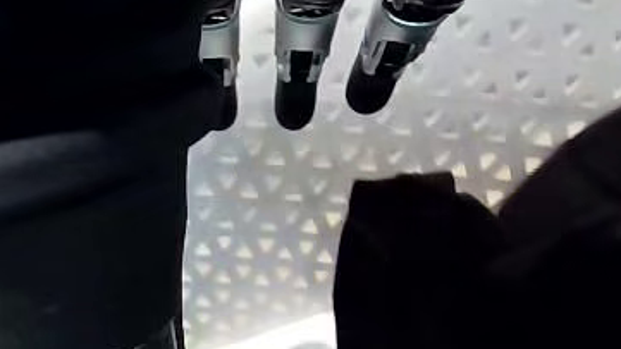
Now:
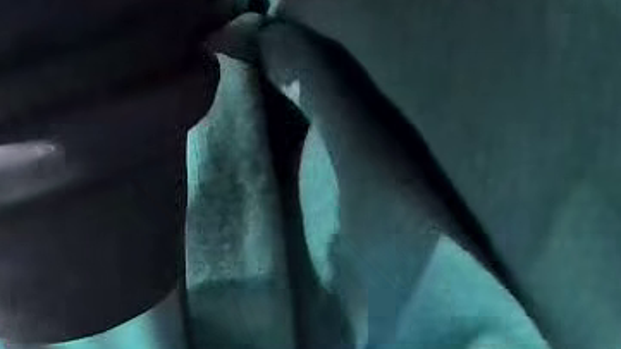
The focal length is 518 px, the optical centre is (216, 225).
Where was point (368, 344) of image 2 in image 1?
out of view
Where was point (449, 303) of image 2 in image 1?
out of view
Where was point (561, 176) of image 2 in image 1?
out of view
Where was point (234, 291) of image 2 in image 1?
out of view
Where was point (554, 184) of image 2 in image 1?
out of view
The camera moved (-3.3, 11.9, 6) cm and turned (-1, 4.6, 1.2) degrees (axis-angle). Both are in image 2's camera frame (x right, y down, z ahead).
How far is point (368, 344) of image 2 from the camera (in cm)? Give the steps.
Match in image 1: out of view, so can't triangulate
Depth ≈ 7.6 cm
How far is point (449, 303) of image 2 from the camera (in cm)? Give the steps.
Match in image 1: out of view, so can't triangulate
Depth ≈ 6.8 cm
